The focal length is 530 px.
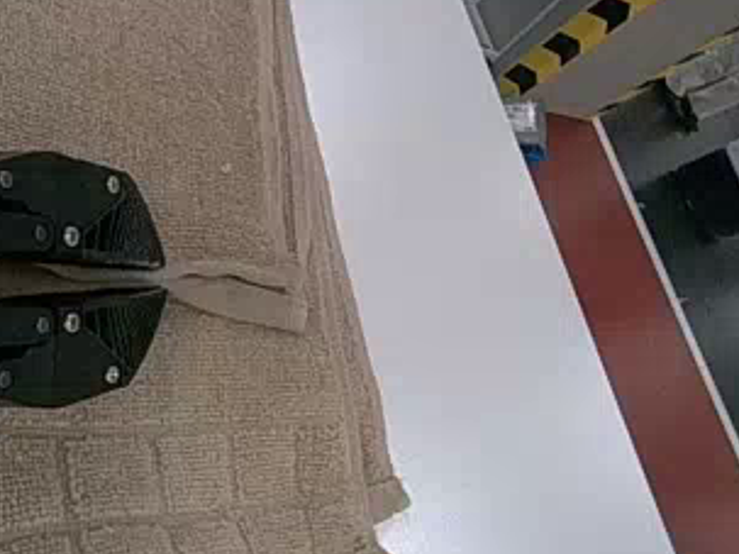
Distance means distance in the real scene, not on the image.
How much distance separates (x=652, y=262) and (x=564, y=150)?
74.7 centimetres

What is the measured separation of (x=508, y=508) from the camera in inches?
11.75

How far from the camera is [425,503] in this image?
0.875 feet

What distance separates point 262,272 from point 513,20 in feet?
7.335

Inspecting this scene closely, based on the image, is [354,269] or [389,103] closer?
[354,269]

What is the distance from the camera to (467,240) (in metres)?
0.361

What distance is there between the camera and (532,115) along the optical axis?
2041 mm

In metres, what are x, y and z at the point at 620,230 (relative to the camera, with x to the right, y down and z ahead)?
(1.205, -0.224, 2.607)

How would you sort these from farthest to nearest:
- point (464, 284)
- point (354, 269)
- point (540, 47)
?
1. point (540, 47)
2. point (464, 284)
3. point (354, 269)

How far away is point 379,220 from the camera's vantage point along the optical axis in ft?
1.043

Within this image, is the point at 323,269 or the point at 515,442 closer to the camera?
the point at 323,269

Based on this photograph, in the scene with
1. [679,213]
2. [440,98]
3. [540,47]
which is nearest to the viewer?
[440,98]

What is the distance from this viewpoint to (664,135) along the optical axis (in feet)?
11.755

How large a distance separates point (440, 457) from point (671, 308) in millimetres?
2790

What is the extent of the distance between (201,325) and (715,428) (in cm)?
291.9

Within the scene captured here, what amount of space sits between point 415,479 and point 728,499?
8.908 feet

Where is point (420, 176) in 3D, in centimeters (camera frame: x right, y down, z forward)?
(3.3, -6.7, 35.6)

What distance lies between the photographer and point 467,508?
281mm

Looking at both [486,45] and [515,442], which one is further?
[486,45]

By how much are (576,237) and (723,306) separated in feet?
4.782

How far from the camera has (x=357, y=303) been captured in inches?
11.18

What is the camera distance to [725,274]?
3.351 m

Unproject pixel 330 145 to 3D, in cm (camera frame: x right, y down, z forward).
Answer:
(-2.4, -7.9, 31.5)
